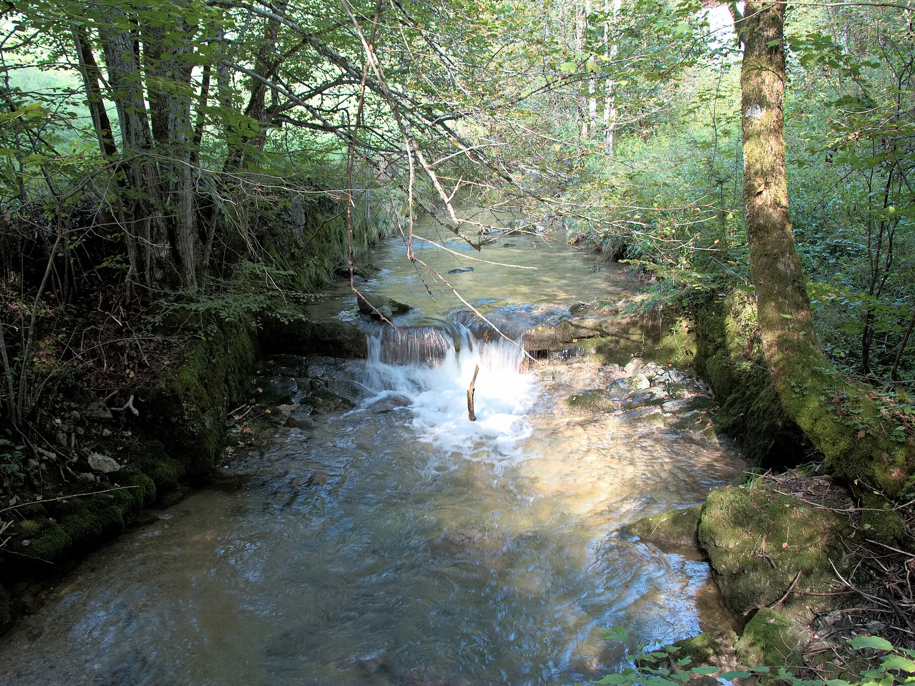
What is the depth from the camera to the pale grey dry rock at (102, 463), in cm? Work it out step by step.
Edge pixels: (87, 458), (120, 468)
Real size across the view ~ 33.2 cm
Apparent size = sqrt((120 - 87)**2 + (468 - 458)**2) = 34 px
Focal length ~ 550 px
Depth = focal length * real size / apparent size = 550 * 33.2 / 34 = 537.1 cm
